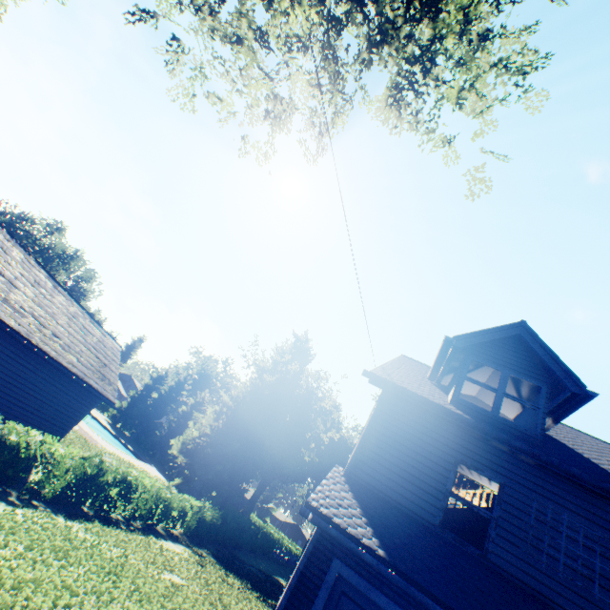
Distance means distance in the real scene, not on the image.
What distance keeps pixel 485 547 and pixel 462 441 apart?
1.97 metres

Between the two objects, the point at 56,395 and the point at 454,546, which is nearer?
the point at 454,546

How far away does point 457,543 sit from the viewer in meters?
6.02

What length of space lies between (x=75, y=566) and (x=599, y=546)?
438 inches

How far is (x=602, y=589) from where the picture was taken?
5.42 metres

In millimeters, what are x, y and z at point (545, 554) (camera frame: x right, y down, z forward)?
(4571, 4734, 5793)

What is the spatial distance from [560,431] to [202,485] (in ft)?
117

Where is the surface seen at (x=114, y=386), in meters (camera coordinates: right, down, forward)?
(-9.66, 4.14, 15.49)

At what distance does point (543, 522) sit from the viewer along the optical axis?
610 centimetres

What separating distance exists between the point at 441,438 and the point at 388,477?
162cm

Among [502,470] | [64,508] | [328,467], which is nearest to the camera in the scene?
[502,470]

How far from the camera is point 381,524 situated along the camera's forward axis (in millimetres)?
5777

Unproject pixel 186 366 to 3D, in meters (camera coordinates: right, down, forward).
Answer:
(-27.14, 14.06, 69.75)

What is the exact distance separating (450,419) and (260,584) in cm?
2187

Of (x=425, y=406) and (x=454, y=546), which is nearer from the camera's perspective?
(x=454, y=546)

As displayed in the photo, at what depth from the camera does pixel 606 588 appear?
17.8 ft

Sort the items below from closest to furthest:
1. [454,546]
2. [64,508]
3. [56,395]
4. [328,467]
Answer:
[454,546]
[64,508]
[56,395]
[328,467]

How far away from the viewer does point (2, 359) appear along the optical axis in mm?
10703

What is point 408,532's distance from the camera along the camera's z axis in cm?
584

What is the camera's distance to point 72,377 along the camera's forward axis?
1264 centimetres

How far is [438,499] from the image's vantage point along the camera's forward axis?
21.4ft

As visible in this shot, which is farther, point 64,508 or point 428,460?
point 64,508

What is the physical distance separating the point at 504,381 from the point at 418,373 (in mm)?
3162
